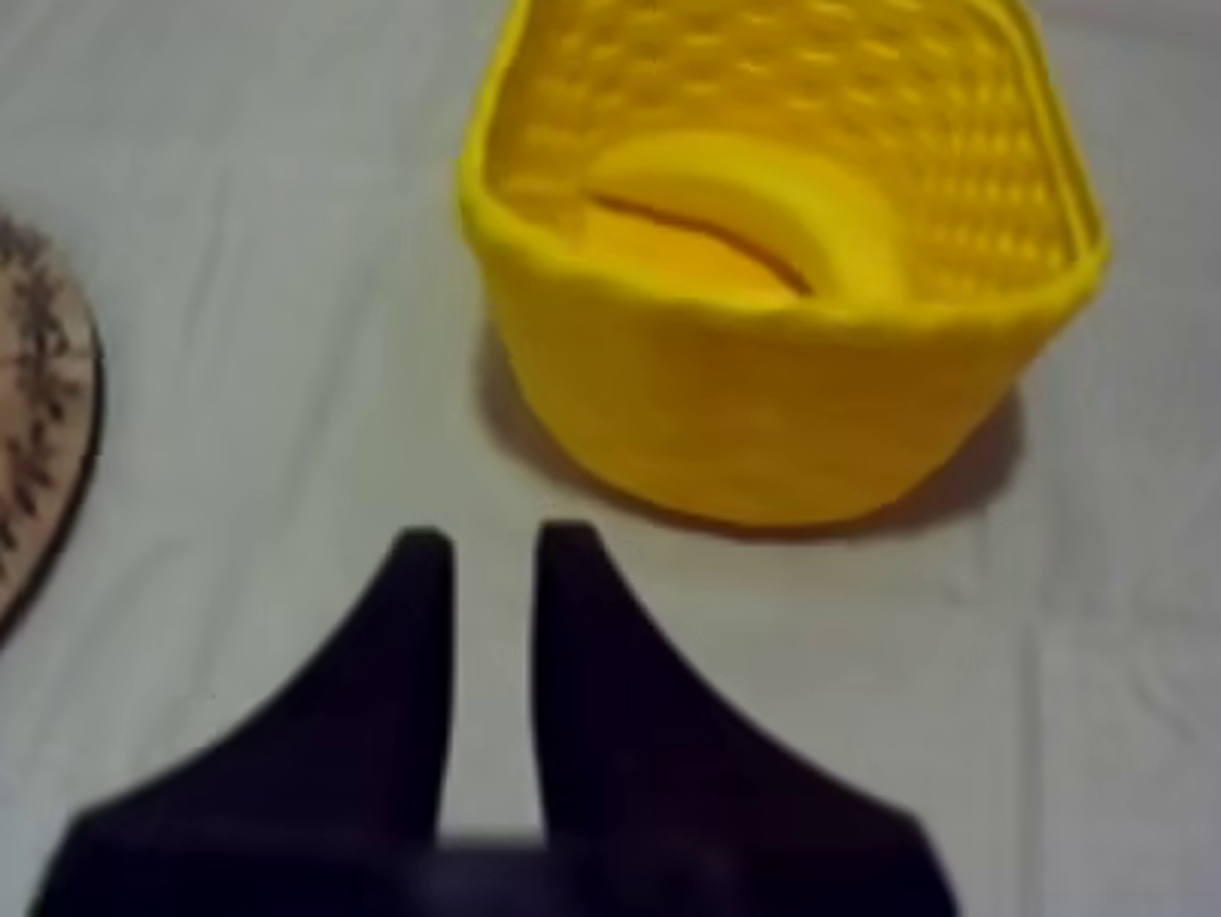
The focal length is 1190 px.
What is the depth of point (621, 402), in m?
0.318
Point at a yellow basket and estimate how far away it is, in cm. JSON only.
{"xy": [772, 25], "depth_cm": 44.9}
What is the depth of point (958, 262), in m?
0.399
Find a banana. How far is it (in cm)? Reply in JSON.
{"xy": [751, 189], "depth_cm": 46.3}
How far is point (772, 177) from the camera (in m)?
0.467
